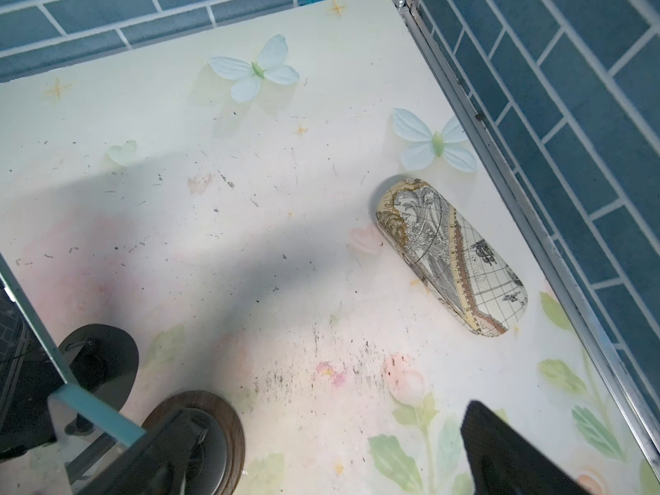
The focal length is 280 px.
Between the spot at x=193, y=219 and the spot at x=241, y=400, which is at greater depth? Tell me briefly. That's the spot at x=193, y=219.
Distance from the spot at x=81, y=83 to the spot at x=468, y=378 (cm)? Tell me briefly. Just about 54.9 cm.
The spot at x=410, y=276 is how far from the camera (cm)? Tell me briefly. Maybe 28.3 cm.
depth of the spot at x=366, y=143
Use cm. Tell me briefly. 33.5 cm.
How much farther off is the spot at x=81, y=83 than the spot at x=468, y=378 (cm)? Tell me briefly. My estimate is 10.2 cm.
Is the gap between the camera and the spot at x=233, y=472 smaller than 43 cm? Answer yes or no. yes
what's the real distance the spot at x=241, y=400 to the spot at x=233, y=472
Use cm. Tell me briefly. Estimated: 4.9 cm.
